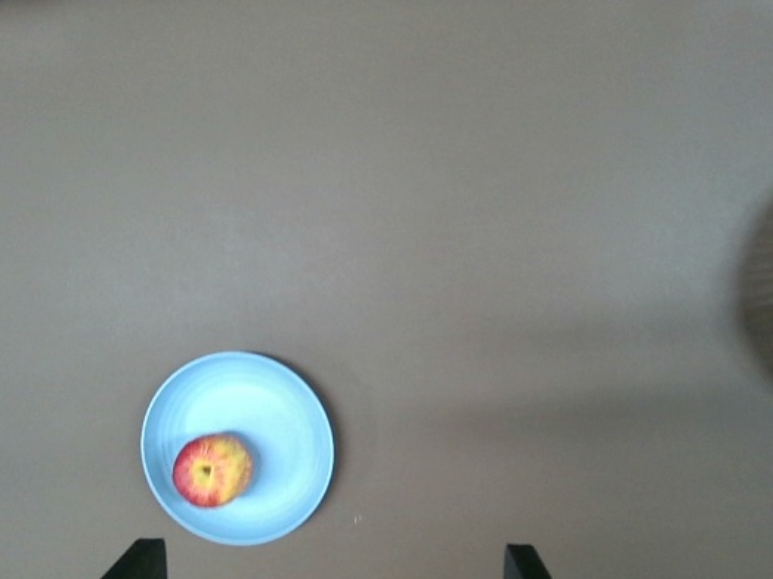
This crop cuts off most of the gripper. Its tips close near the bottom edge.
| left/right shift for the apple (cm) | left by 14.2 |
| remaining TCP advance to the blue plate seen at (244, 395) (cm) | 42.9 |
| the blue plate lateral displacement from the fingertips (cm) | left by 12.3 |
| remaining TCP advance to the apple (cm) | 37.2 |
